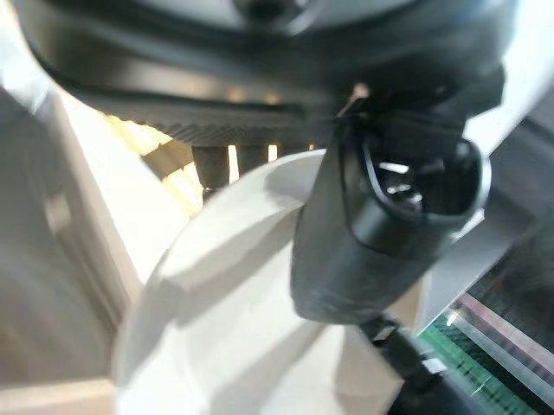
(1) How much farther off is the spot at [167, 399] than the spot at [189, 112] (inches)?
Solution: 2.0
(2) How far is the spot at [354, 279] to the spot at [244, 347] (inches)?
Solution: 3.7
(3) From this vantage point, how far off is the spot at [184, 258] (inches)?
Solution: 3.6
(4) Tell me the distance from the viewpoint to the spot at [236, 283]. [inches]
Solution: 4.8
